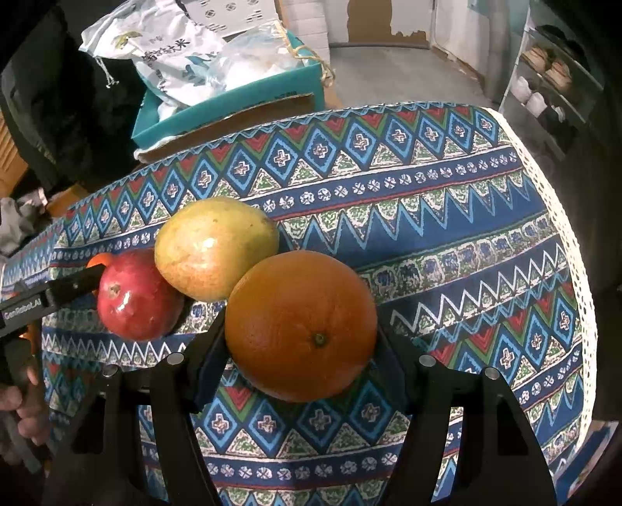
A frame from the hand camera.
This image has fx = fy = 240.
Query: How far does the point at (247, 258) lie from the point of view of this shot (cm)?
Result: It's roughly 13.5 cm from the lens.
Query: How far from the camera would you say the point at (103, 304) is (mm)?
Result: It's 125 mm away.
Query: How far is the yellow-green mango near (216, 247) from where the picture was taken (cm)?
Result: Close to 12.8 cm.
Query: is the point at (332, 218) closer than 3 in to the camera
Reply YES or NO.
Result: NO
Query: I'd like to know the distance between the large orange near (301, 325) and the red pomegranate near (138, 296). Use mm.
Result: 118 mm or so.
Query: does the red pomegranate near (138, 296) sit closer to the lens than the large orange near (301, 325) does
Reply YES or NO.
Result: NO
